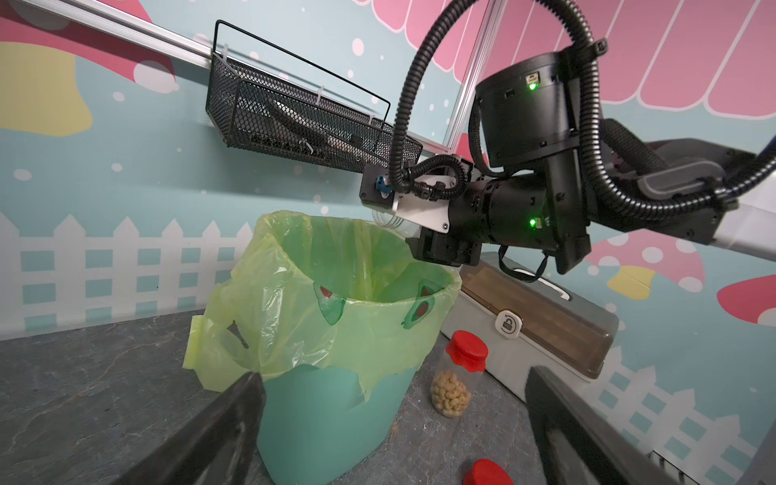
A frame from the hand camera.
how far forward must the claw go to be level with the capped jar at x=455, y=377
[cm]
24.8 centimetres.
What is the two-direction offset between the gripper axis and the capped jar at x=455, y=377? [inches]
Right 4.3 inches; down 12.8 inches.
